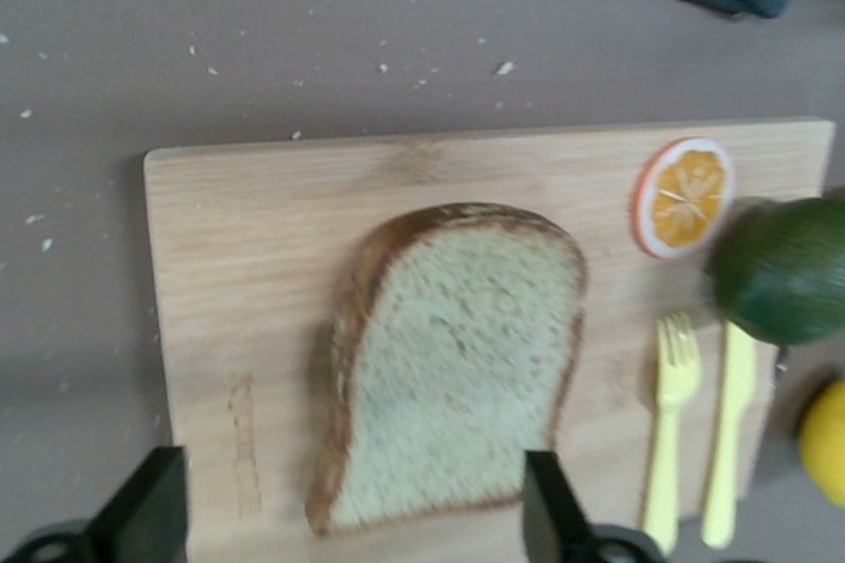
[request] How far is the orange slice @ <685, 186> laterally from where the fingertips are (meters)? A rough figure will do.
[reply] right by 0.14 m
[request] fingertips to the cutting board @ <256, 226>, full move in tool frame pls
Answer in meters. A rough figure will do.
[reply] left by 0.04 m, up by 0.05 m and forward by 0.08 m
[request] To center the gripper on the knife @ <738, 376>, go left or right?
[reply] right
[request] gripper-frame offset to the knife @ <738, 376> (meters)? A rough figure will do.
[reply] right by 0.20 m, down by 0.04 m and forward by 0.19 m
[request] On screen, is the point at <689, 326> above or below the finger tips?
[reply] above
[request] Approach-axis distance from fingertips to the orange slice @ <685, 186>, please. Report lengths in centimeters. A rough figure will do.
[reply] ~15 cm
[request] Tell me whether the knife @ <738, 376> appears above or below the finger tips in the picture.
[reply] above
